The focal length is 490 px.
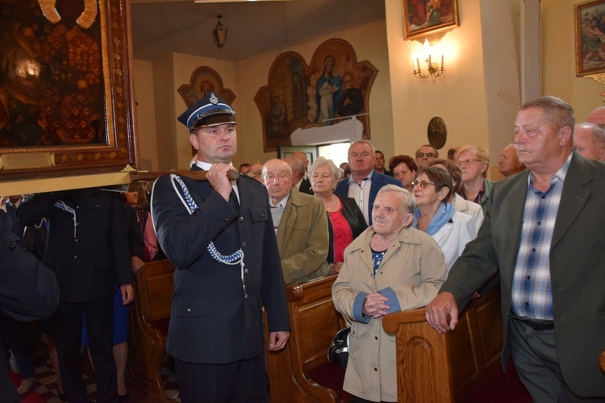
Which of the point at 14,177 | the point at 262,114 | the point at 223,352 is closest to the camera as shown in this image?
the point at 14,177

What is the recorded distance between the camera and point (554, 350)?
207 cm

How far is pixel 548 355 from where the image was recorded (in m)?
2.09

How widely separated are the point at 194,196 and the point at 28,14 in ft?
3.04

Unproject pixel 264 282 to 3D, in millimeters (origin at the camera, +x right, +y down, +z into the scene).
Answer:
(-191, 404, 2465)

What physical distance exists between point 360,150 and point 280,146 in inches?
331

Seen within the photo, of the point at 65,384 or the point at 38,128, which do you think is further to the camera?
the point at 65,384

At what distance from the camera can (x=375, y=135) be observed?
1126 cm

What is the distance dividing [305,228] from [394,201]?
0.95 metres

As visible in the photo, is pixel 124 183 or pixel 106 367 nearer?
pixel 124 183

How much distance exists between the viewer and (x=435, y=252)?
107 inches

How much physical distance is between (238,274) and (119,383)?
2432 mm

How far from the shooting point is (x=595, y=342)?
196 cm

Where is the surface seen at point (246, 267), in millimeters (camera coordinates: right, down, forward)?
(-252, 296, 2225)

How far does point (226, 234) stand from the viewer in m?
2.21

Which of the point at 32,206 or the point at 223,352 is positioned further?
the point at 32,206

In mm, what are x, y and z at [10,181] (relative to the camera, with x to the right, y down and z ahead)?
(-953, -65, 1614)

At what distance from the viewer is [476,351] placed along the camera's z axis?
102 inches

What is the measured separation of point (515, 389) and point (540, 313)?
61 cm

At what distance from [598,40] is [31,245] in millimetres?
8201

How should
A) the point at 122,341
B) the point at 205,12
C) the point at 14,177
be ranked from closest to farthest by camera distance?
the point at 14,177
the point at 122,341
the point at 205,12

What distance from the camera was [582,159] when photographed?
7.08 feet

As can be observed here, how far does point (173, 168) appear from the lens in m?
13.2
